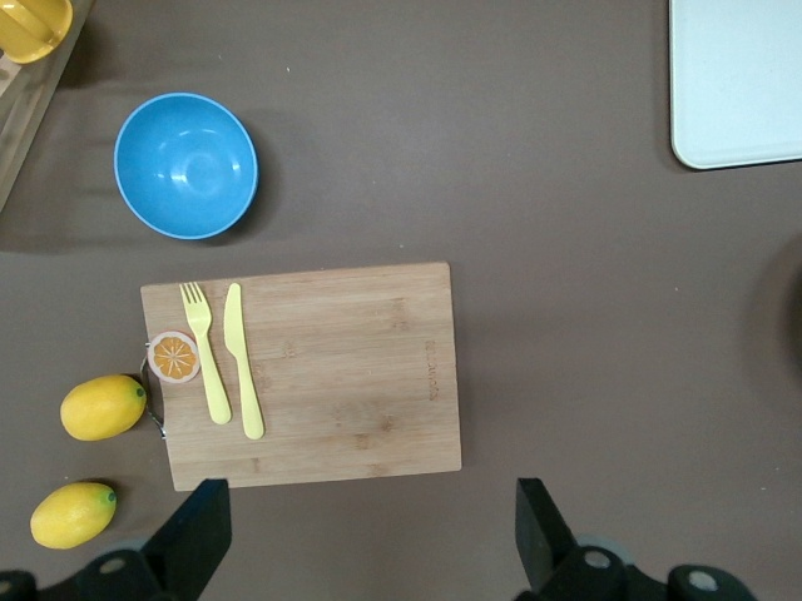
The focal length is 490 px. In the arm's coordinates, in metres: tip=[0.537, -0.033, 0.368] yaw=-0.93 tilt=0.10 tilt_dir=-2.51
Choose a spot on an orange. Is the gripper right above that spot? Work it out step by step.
Orange: at (173, 362)
Where the gripper would land: (395, 300)
Error right in the image ≈ -0.243 m
Error up in the image ≈ -0.061 m
Image right, in the arm's axes = (cos(yaw), sin(yaw)) = (cos(-0.93), sin(-0.93)) = (0.598, -0.802)
Image up, in the arm's axes = (-sin(yaw), cos(yaw)) = (0.802, 0.598)
Move = error right * image right + error up * image up = -0.243 * (0.598, -0.802) + (-0.061) * (0.802, 0.598) = (-0.194, 0.158) m
Target = tip + move = (0.537, -0.033) + (-0.194, 0.158) = (0.343, 0.125) m
Distance to move = sqrt((-0.194)^2 + 0.158^2) = 0.250 m
Lined up (within 0.02 m)? 0.250 >= 0.02, so no
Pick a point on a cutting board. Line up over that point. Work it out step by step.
Cutting board: at (352, 344)
Where the gripper would land: (395, 300)
Error right in the image ≈ -0.047 m
Error up in the image ≈ -0.047 m
Image right, in the arm's axes = (cos(yaw), sin(yaw)) = (cos(-0.93), sin(-0.93)) = (0.598, -0.802)
Image up, in the arm's axes = (-sin(yaw), cos(yaw)) = (0.802, 0.598)
Move = error right * image right + error up * image up = -0.047 * (0.598, -0.802) + (-0.047) * (0.802, 0.598) = (-0.066, 0.010) m
Target = tip + move = (0.537, -0.033) + (-0.066, 0.010) = (0.471, -0.023) m
Distance to move = sqrt((-0.066)^2 + 0.010^2) = 0.067 m
Lined up before moving (within 0.02 m)? 0.067 >= 0.02, so no
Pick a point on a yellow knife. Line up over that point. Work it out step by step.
Yellow knife: at (232, 318)
Where the gripper would land: (395, 300)
Error right in the image ≈ -0.175 m
Error up in the image ≈ -0.015 m
Image right, in the arm's axes = (cos(yaw), sin(yaw)) = (cos(-0.93), sin(-0.93)) = (0.598, -0.802)
Image up, in the arm's axes = (-sin(yaw), cos(yaw)) = (0.802, 0.598)
Move = error right * image right + error up * image up = -0.175 * (0.598, -0.802) + (-0.015) * (0.802, 0.598) = (-0.117, 0.131) m
Target = tip + move = (0.537, -0.033) + (-0.117, 0.131) = (0.420, 0.098) m
Distance to move = sqrt((-0.117)^2 + 0.131^2) = 0.176 m
Lined up before moving (within 0.02 m)? 0.176 >= 0.02, so no
